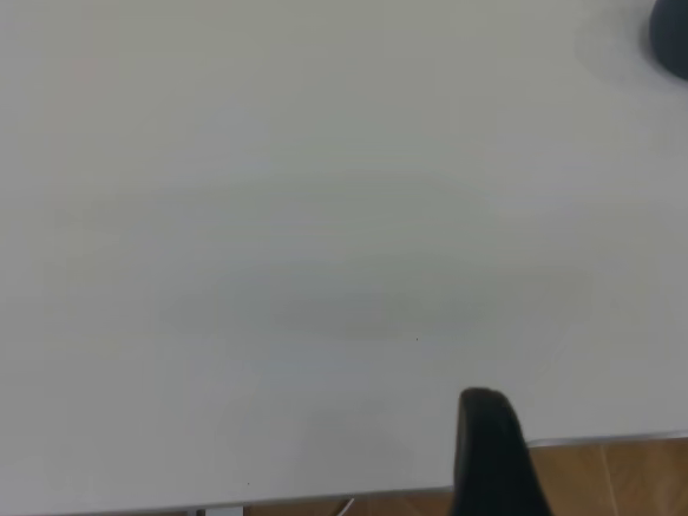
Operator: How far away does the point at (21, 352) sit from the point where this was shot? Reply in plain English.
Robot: From the viewpoint of this photo, the point at (21, 352) is 48.5 cm away.
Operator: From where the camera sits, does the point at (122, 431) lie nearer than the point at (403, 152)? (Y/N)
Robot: Y
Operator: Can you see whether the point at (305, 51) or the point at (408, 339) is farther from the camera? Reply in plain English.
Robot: Between the point at (305, 51) and the point at (408, 339), the greater distance from the camera belongs to the point at (305, 51).
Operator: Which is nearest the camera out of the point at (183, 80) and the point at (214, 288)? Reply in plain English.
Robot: Between the point at (214, 288) and the point at (183, 80), the nearer to the camera turns out to be the point at (214, 288).
